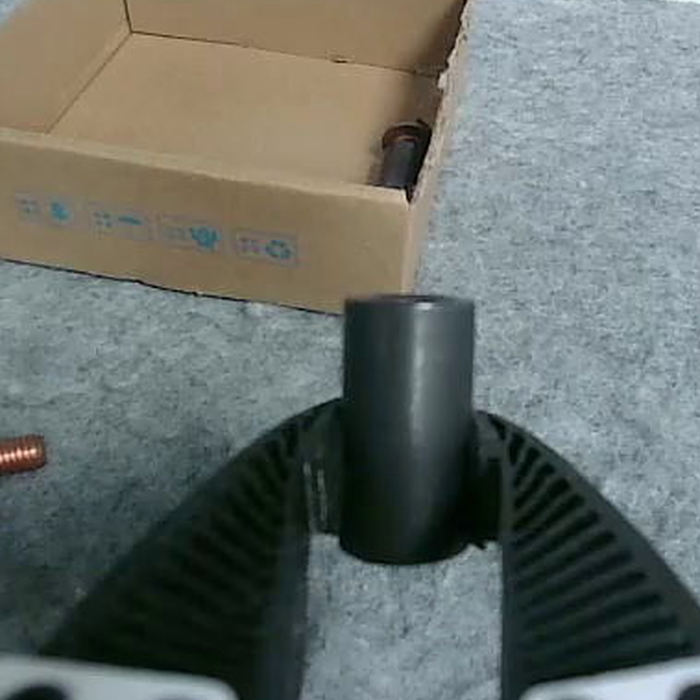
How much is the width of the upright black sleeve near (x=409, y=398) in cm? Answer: 2.0
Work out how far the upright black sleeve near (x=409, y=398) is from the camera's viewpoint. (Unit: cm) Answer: 11.7
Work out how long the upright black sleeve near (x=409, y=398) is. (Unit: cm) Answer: 3.7
